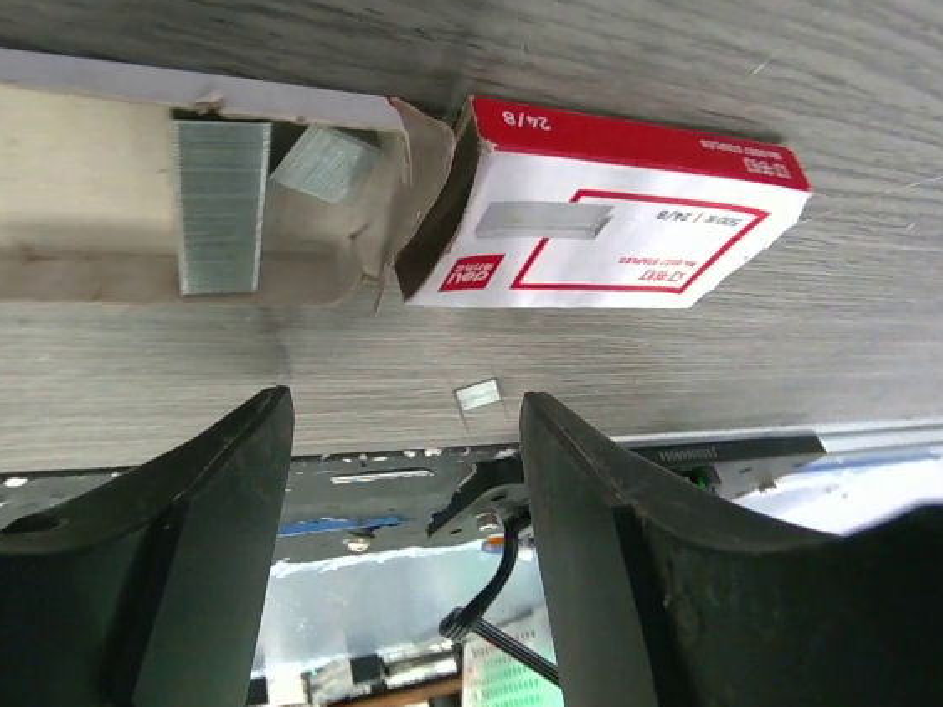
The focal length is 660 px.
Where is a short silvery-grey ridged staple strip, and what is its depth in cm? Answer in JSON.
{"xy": [220, 156], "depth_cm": 8.7}
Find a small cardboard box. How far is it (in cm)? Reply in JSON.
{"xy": [566, 208], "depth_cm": 10.9}
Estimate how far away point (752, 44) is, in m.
0.10
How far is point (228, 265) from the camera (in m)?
0.11
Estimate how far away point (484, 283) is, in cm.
12.2
